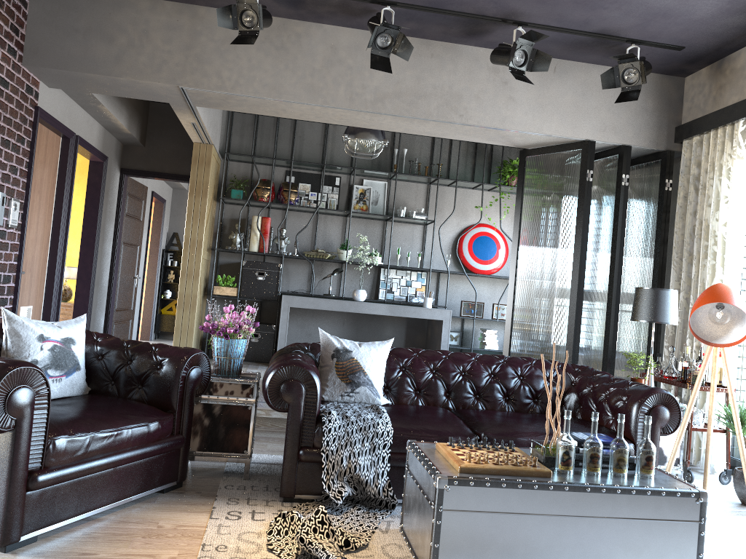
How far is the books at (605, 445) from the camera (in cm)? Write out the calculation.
Opposite edges: (575, 441), (634, 446)
True size ≈ 30.2 cm
Apparent size = sqrt((634 - 575)^2 + (446 - 441)^2) = 59 px
Focal length ≈ 650 px
Distance = focal length * true size / apparent size = 650 * 30.2 / 59 = 332.7 cm
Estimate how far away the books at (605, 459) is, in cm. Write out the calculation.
Opposite edges: (575, 460), (635, 459)
True size ≈ 30.3 cm
Apparent size = sqrt((635 - 575)^2 + (460 - 459)^2) = 60 px
Distance = focal length * true size / apparent size = 650 * 30.3 / 60 = 328.2 cm
